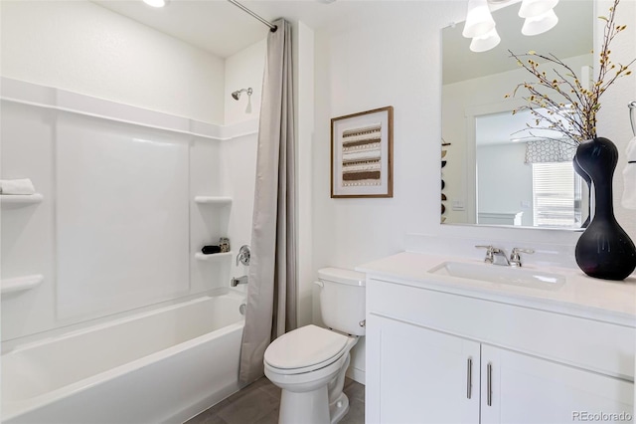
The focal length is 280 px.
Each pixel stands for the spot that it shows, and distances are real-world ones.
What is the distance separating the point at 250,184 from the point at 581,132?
6.62 ft

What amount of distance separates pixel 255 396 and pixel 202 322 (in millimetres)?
799

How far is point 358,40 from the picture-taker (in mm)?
1941

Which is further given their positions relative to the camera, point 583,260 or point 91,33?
point 91,33

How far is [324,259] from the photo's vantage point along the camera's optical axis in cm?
211

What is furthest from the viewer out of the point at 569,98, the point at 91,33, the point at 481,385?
the point at 91,33

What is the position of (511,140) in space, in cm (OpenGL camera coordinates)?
(96, 35, -142)

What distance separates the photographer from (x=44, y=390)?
153cm

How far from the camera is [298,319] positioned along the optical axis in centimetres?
202

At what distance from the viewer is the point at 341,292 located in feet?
5.72

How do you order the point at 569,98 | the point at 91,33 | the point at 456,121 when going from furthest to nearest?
1. the point at 91,33
2. the point at 456,121
3. the point at 569,98

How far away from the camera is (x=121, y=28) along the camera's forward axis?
1.98 metres

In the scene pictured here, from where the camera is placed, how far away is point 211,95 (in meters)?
2.51

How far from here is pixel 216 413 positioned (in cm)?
162

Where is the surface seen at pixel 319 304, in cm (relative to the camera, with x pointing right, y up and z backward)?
(1, -66, -206)

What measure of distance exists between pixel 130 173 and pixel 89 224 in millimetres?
413

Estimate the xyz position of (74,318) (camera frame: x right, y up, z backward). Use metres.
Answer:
(-1.50, -0.65, -1.75)

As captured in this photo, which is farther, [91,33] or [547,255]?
[91,33]

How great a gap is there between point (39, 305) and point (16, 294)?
0.12 m

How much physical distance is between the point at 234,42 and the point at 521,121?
6.98ft

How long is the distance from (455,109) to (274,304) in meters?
1.67

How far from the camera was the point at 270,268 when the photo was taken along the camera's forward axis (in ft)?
6.31
